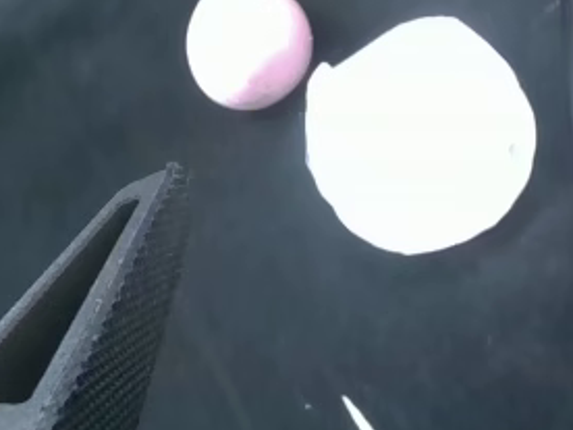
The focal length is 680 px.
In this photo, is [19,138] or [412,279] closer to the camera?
[412,279]

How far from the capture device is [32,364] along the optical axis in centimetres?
9.4

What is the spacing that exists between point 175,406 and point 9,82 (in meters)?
0.283

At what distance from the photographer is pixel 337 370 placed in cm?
29.9

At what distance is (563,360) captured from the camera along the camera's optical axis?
25.4 centimetres

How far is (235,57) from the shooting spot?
13.87 inches

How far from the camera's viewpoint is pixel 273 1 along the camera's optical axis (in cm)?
35.5

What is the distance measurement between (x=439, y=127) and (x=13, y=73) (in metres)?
0.336

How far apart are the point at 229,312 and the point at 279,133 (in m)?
0.099

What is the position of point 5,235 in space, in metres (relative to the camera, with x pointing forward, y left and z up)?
(0.438, 0.168, -0.013)

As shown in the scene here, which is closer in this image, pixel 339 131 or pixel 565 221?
pixel 565 221

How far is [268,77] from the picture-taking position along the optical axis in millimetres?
354

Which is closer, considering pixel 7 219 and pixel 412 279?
pixel 412 279

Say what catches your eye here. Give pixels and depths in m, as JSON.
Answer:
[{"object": "tub", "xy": [420, 136], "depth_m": 0.291}]

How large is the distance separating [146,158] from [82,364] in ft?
1.077

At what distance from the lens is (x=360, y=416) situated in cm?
28.6

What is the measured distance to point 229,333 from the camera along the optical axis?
1.095 feet

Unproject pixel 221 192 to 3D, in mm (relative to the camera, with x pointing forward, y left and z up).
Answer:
(372, 34, 12)
